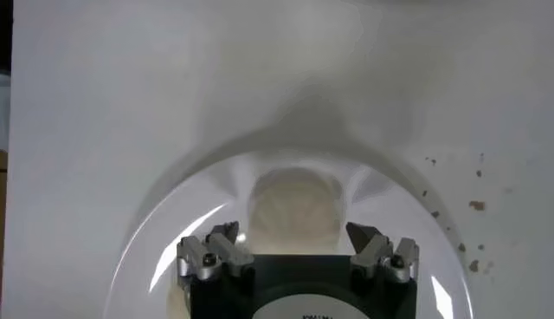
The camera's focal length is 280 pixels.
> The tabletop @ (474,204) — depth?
264 mm
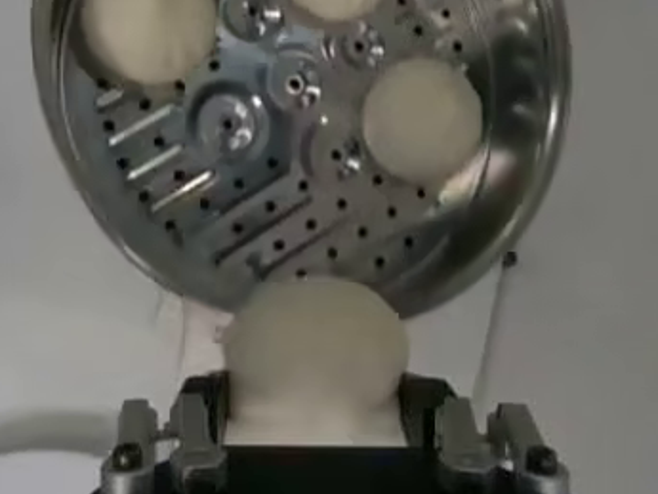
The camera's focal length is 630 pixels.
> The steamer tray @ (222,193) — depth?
378 mm
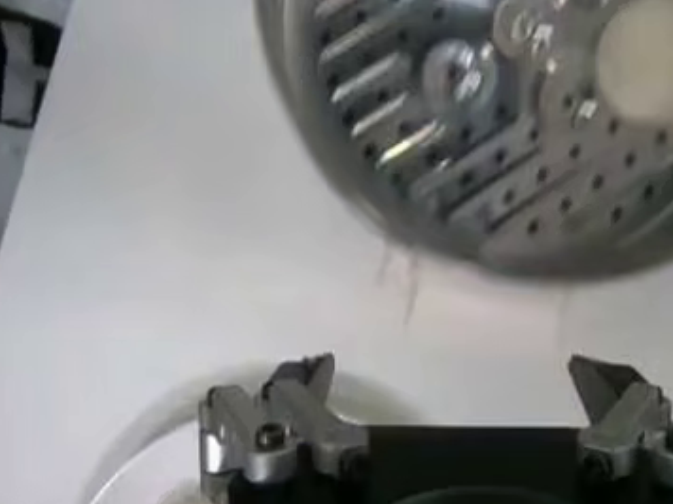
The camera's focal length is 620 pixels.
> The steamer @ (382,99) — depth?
357 mm
